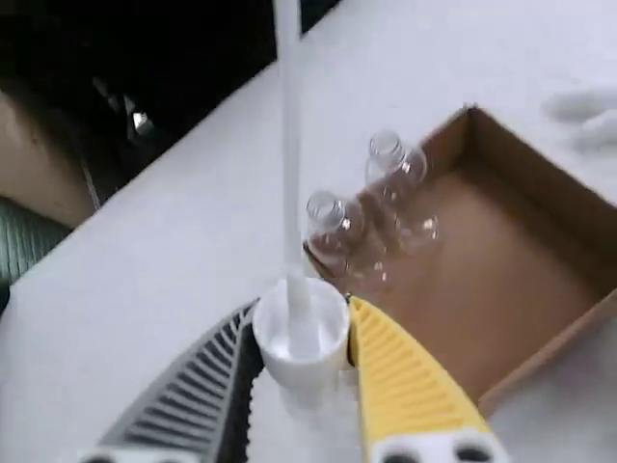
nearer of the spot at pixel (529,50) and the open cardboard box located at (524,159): The open cardboard box located at (524,159).
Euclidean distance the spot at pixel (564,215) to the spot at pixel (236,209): 266 mm.
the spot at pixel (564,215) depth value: 286 mm.
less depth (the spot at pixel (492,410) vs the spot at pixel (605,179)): The spot at pixel (492,410).
